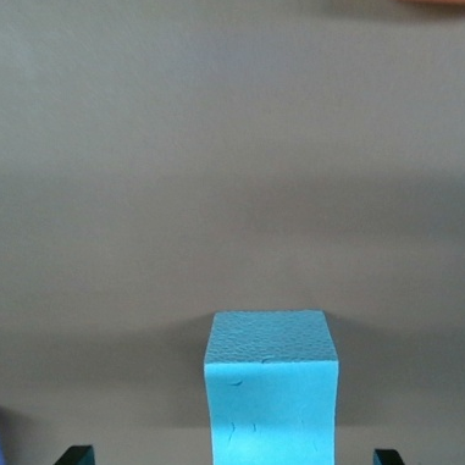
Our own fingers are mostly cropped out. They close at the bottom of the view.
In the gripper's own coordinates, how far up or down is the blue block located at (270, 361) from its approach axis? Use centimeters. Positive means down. -2.2
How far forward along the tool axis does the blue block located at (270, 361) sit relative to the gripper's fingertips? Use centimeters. 4.6
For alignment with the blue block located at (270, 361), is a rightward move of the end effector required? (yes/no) Yes
